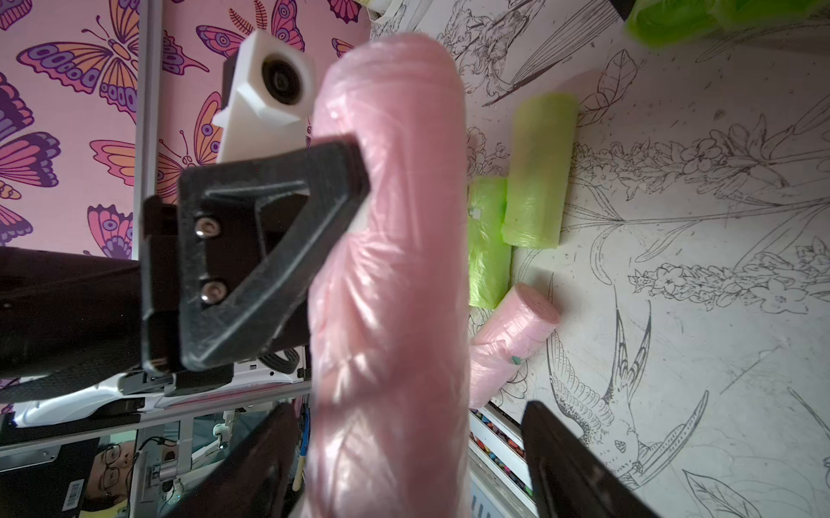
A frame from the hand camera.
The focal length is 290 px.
the lime green roll seen at (546, 115) est. width:
2.1 in
